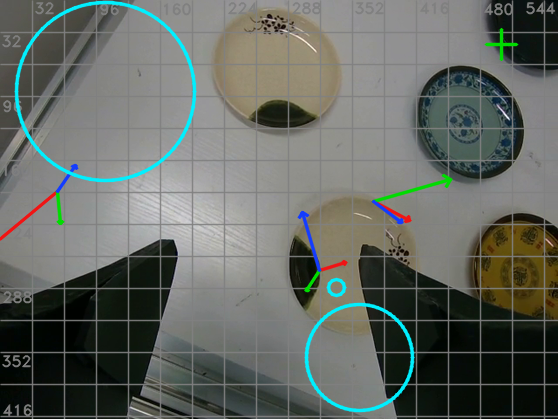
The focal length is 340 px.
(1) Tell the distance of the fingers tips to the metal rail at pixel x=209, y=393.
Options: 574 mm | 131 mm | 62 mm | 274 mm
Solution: 274 mm
